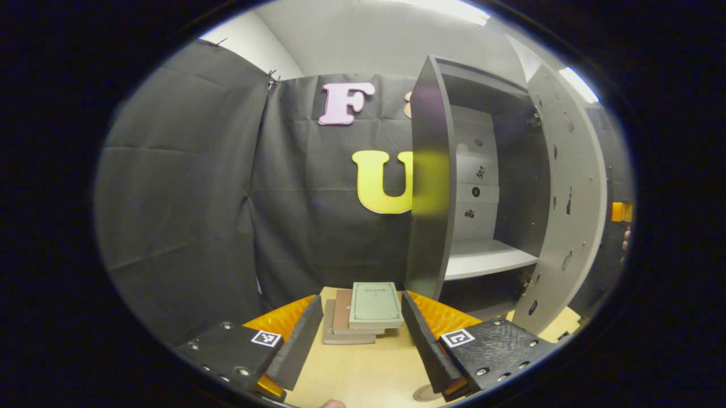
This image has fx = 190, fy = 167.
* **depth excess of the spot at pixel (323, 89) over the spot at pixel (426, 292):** 414 mm
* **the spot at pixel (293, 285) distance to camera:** 847 mm
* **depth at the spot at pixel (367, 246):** 836 mm
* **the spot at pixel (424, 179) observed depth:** 517 mm
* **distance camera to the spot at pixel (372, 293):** 642 mm
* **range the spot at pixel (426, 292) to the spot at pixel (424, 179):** 372 mm
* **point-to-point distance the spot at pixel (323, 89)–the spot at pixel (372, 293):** 1210 mm
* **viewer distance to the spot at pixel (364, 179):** 817 mm
